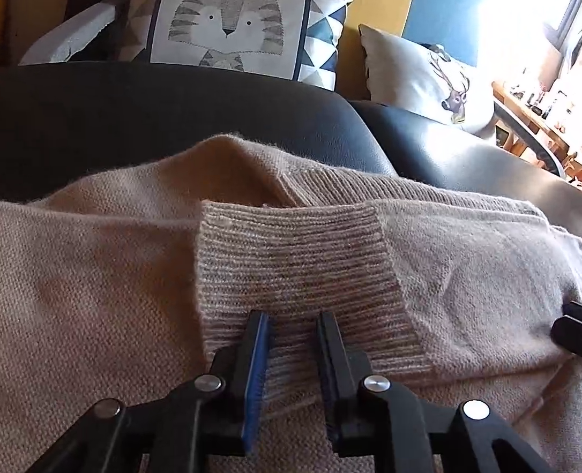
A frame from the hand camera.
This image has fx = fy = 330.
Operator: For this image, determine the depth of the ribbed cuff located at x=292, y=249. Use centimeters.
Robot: 13.4 centimeters, roughly.
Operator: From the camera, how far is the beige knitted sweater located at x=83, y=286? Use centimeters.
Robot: Maybe 11.2 centimeters.
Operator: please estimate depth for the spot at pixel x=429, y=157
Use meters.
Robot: The camera is 0.316 meters from the spot at pixel x=429, y=157.
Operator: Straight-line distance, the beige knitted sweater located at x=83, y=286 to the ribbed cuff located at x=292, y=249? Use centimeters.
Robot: Approximately 8.7 centimeters.
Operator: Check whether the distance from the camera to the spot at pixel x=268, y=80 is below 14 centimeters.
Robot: no
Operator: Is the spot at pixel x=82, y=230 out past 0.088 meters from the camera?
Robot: yes
